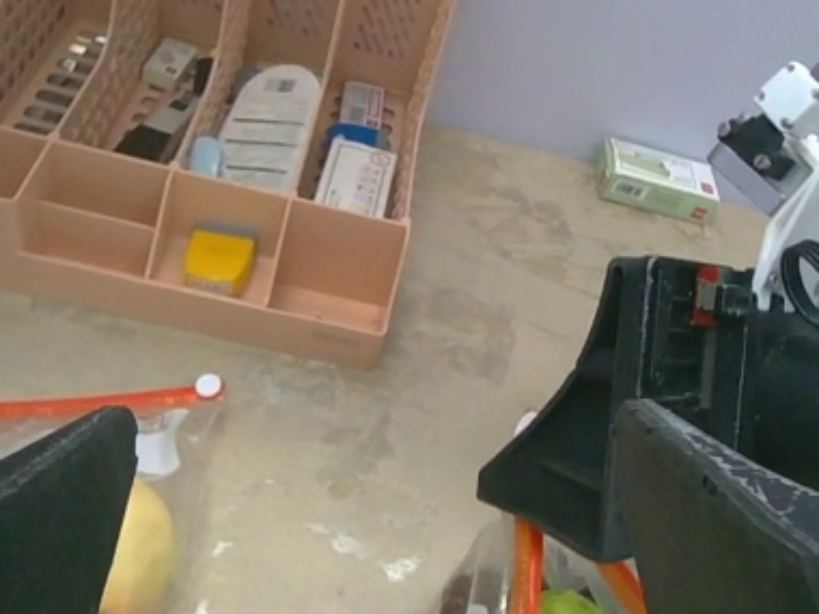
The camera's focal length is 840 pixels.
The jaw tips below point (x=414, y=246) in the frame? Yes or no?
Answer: yes
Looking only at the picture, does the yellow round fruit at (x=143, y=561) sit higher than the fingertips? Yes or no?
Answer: no
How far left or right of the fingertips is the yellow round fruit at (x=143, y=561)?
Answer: left by 5.0 in
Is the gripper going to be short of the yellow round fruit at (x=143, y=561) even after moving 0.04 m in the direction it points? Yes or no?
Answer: yes
